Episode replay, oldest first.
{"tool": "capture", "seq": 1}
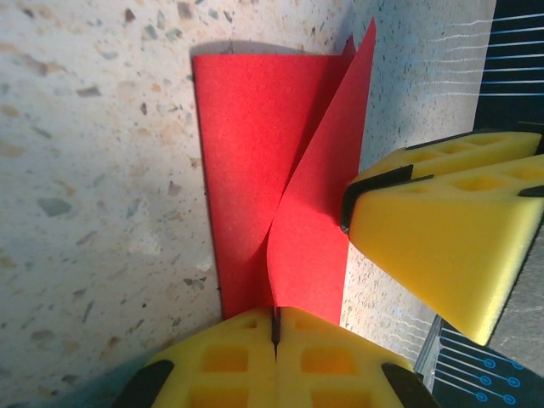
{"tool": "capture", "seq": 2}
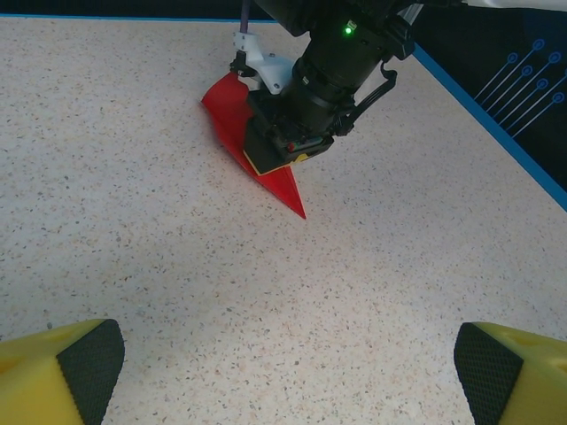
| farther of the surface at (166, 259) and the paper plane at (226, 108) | the paper plane at (226, 108) |
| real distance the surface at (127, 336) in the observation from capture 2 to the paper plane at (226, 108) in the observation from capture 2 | 262 millimetres |
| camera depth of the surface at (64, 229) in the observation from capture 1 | 50 millimetres |
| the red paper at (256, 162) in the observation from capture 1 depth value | 82 millimetres |
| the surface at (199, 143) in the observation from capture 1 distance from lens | 68 millimetres |
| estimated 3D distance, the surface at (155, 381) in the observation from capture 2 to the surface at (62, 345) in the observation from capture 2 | 215 millimetres |
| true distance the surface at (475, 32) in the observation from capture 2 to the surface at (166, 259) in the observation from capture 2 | 735 millimetres |
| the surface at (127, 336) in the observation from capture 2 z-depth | 269 millimetres |
